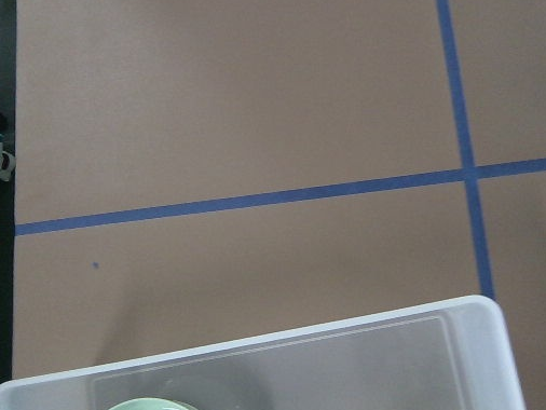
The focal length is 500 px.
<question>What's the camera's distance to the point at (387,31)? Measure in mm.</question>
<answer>Estimated at 431 mm.</answer>
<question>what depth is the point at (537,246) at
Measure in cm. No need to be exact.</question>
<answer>39 cm or so.</answer>
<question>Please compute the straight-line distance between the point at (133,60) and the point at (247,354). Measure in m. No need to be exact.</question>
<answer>It comes to 0.28 m.</answer>
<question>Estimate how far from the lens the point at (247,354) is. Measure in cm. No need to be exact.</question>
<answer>Maybe 40 cm.</answer>
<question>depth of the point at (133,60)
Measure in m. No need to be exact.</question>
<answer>Roughly 0.45 m.</answer>
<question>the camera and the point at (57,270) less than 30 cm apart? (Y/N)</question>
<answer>N</answer>
